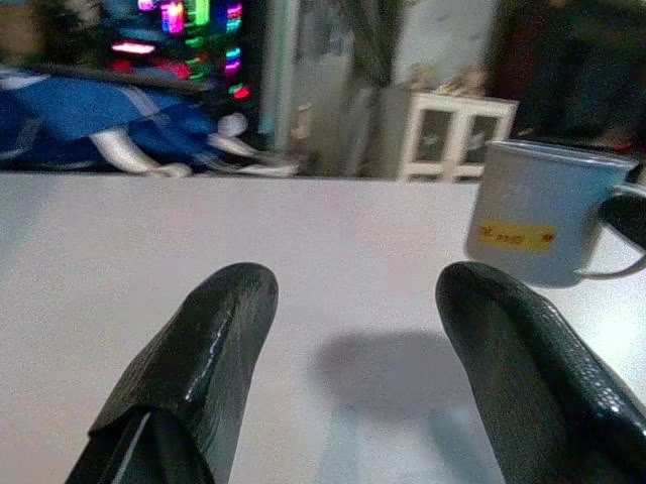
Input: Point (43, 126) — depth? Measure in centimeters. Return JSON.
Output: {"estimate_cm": 56.3}
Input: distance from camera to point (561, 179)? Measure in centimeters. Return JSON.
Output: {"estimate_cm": 22.5}
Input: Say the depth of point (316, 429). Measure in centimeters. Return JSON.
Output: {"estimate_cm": 19.5}
